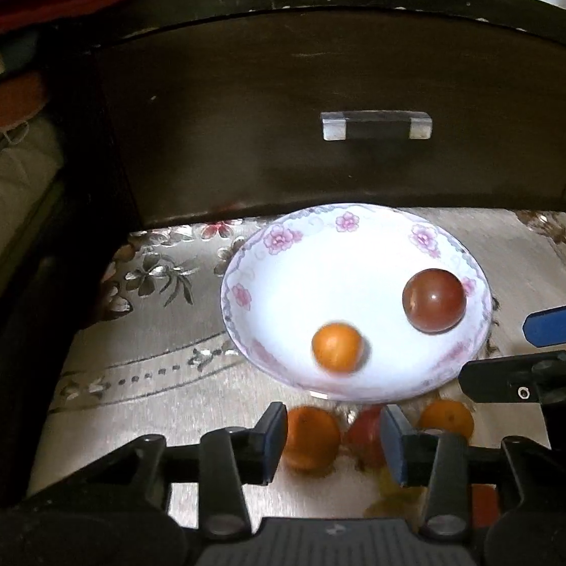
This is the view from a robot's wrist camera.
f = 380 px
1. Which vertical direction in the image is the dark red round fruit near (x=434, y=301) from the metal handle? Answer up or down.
Down
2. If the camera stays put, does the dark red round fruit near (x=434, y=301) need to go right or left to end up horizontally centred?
Left
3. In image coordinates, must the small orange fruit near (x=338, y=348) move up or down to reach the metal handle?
Up
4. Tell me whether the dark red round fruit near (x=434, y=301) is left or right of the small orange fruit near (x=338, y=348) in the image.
Right
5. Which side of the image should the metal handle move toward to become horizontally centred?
Left
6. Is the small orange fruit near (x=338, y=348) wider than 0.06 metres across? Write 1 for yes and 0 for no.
0
